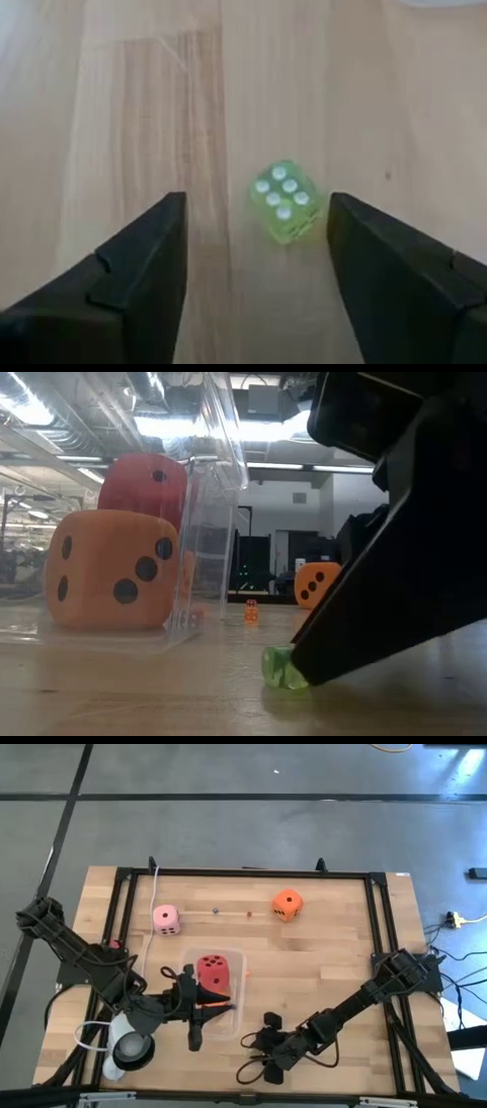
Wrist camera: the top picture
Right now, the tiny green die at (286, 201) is 0.2 inches from the gripper tips.
